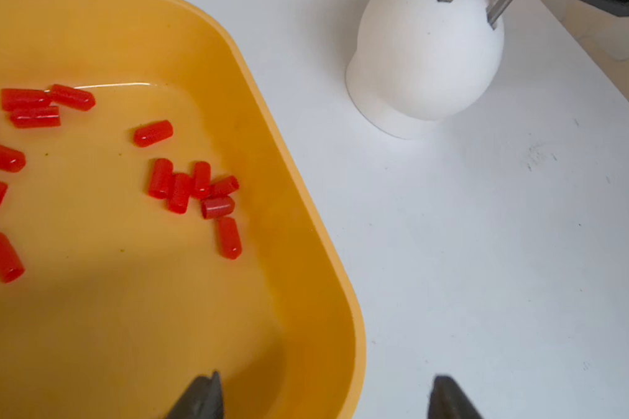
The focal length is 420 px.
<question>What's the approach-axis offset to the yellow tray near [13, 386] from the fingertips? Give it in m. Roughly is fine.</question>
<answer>around 0.06 m</answer>
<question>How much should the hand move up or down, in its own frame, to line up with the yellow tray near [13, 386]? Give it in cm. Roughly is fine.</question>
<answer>down by 8 cm</answer>
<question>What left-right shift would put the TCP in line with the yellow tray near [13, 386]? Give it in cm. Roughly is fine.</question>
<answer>left by 14 cm</answer>
